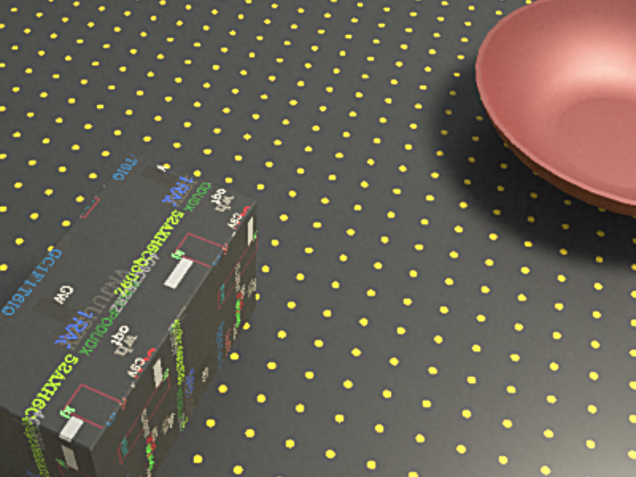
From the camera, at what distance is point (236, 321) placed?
0.438 meters

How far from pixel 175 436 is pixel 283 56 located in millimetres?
274

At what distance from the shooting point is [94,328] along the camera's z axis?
354 mm

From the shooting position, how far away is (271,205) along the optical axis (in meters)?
0.507

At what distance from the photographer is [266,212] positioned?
50.4 cm

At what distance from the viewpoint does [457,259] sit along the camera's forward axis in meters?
0.490

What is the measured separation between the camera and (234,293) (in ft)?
1.375

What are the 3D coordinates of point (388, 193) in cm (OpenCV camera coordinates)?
(3.9, -2.5, 51.8)

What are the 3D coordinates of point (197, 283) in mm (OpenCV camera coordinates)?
(-48, 18, 371)

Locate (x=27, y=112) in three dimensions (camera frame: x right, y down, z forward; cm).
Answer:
(-17.1, -7.5, 54.4)

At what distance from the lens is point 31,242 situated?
18.92 inches

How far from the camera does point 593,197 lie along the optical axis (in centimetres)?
47.3

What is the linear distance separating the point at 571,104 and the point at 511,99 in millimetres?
43

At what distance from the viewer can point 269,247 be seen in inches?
19.22
